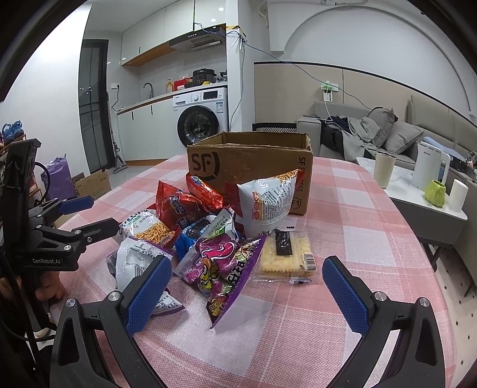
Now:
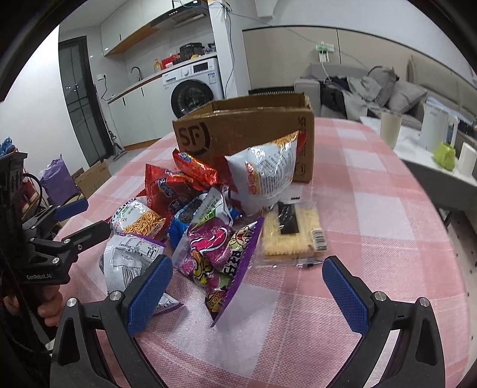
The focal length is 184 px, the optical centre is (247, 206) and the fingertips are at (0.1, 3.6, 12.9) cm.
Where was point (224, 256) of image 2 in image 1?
[230, 265]
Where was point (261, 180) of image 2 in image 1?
[264, 207]
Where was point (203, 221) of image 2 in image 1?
[213, 235]
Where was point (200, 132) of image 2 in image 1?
[211, 160]
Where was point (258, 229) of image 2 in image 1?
[261, 246]
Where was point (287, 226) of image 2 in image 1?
[282, 249]
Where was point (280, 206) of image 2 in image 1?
[277, 232]
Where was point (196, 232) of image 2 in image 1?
[206, 244]
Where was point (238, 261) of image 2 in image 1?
[241, 271]
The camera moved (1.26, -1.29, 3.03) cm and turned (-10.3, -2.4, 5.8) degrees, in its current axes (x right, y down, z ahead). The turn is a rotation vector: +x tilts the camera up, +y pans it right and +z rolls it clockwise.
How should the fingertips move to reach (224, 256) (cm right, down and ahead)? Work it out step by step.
Match in image 1: (230, 265)
Lens distortion: small
Corrected for the turn = (230, 265) rotated by (10.3, 2.4, -5.8) degrees = (242, 231)
Shift in y = 231 - 256 = -25 px
Pixels from centre = 231 - 206 = 25 px
Depth = (focal length * move down - pixels from centre * move ahead) / shift = (184 * (-1.29) - 25 * 3.03) / (-25) = (-237.36 - 75.75) / (-25) = -313.11 / (-25) = 12.5 cm
Right of the camera = (x - centre x) * depth / focal length = (224 - 247) * 12.5 / 184 = -1.6 cm
Down from the camera = (y - centre y) * depth / focal length = (256 - 206) * 12.5 / 184 = 3.4 cm
From the fingertips = (right, down, depth) - fingertips = (-1.6, 3.4, 12.5) - (0.1, 3.6, 12.9) = (-1.7, -0.2, -0.4) cm
Between the fingers? yes
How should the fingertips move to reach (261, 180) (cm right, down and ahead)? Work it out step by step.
Match in image 1: (264, 207)
Lens distortion: small
Corrected for the turn = (264, 207) rotated by (10.3, 2.4, -5.8) degrees = (270, 171)
Shift in x = 270 - 261 = 9 px, too small to triangulate
Estimated depth ≈ 17.6 cm
Right of the camera = (x - centre x) * depth / focal length = (261 - 247) * 17.6 / 184 = 1.3 cm
Down from the camera = (y - centre y) * depth / focal length = (180 - 206) * 17.6 / 184 = -2.5 cm
From the fingertips = (right, down, depth) - fingertips = (1.3, -2.5, 17.6) - (0.1, 3.6, 12.9) = (1.2, -6.1, 4.7) cm
Between the fingers? no
